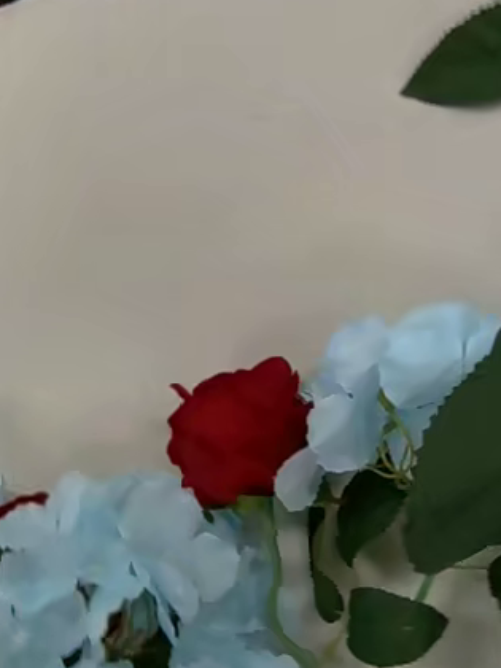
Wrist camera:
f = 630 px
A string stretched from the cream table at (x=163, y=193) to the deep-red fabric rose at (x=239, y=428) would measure 0.173 m.
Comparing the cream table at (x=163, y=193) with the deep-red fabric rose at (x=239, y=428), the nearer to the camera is the deep-red fabric rose.
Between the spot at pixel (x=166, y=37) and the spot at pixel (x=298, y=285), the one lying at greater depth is the spot at pixel (x=166, y=37).
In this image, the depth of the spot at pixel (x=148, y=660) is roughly 0.264 m.
